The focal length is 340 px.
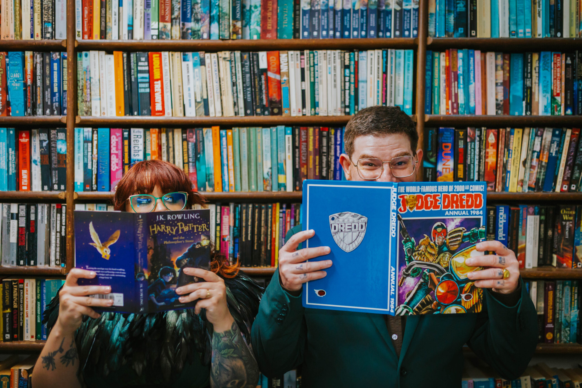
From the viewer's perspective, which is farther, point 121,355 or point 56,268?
point 56,268

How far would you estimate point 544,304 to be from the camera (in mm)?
1678

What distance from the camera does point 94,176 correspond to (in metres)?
1.69

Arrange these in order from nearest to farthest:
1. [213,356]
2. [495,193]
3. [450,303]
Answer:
[450,303], [213,356], [495,193]

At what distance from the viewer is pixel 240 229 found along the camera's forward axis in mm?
1713

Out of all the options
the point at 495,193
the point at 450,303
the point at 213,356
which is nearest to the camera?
the point at 450,303

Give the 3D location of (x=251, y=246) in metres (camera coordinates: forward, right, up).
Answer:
(1.71, -0.20, -0.26)

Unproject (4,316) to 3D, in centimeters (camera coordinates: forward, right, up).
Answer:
(167, -141, -60)

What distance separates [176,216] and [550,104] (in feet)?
5.87

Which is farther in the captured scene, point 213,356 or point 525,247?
point 525,247

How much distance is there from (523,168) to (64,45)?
2295mm

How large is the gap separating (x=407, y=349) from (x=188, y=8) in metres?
1.71

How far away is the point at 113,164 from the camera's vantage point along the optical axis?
1695 mm

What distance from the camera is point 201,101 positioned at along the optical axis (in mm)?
1688

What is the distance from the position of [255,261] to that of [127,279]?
2.96ft

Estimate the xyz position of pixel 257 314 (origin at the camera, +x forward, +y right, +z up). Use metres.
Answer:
(0.94, -0.09, -0.33)

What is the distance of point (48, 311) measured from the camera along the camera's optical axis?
3.75 ft

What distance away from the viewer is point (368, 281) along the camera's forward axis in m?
0.80

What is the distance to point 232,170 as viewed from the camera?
170 centimetres

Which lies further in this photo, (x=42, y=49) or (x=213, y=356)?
(x=42, y=49)

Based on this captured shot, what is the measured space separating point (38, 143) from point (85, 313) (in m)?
1.23

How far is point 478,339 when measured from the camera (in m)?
0.98

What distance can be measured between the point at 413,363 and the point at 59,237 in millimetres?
1690
